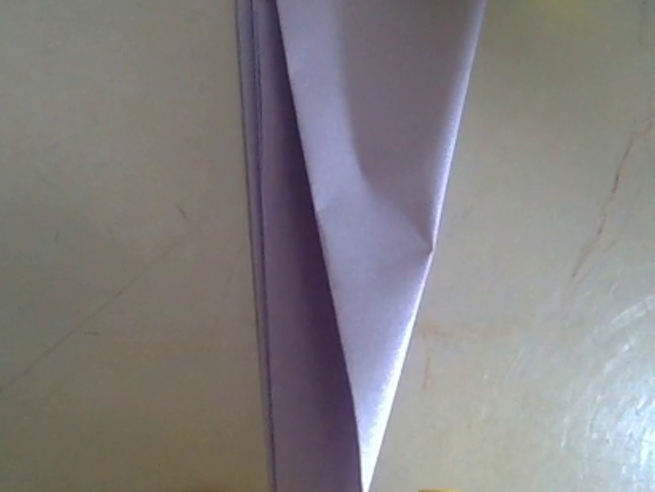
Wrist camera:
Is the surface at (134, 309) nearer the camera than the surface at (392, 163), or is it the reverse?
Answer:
The surface at (134, 309)
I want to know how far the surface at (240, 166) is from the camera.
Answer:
0.093 metres
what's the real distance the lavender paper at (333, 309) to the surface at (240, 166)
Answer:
0.027 metres
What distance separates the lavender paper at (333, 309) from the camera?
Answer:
0.101 metres
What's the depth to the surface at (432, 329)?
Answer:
0.110 metres
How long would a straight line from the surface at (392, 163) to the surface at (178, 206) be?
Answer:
0.037 metres
